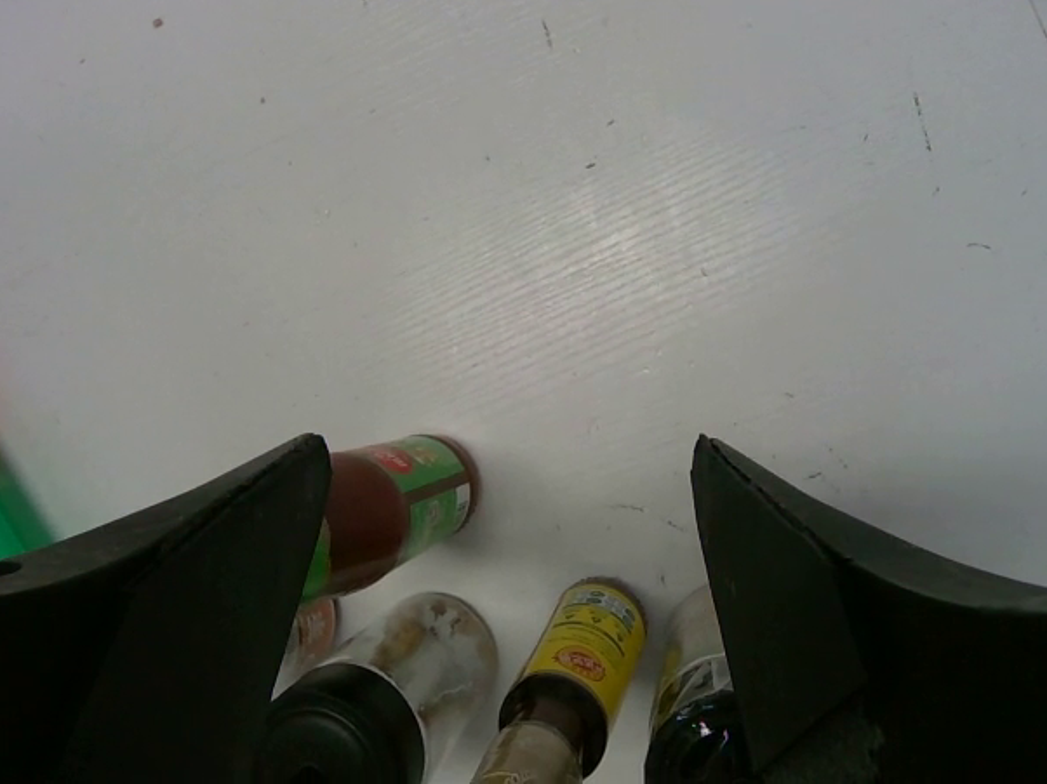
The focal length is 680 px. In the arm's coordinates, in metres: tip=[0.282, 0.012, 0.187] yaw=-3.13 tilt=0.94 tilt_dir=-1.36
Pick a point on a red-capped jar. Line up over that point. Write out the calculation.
Red-capped jar: at (404, 492)
Where the gripper would land: (624, 423)
Offset right in the picture ≈ -0.073 m
Offset up in the picture ≈ -0.025 m
Picture right, in the arm's axes = (cos(yaw), sin(yaw)) = (cos(-3.13), sin(-3.13)) = (-1.000, -0.012)
Picture up, in the arm's axes = (-sin(yaw), cos(yaw)) = (0.012, -1.000)
Move = offset right × picture right + offset up × picture up = -0.073 × (-1.000, -0.012) + (-0.025) × (0.012, -1.000) = (0.073, 0.026) m
Goal = tip + move = (0.282, 0.012) + (0.073, 0.026) = (0.355, 0.038) m
Length of the move = √(0.073² + 0.026²) = 0.077 m
Lined up already (within 0.02 m)? 0.077 ≥ 0.02, so no
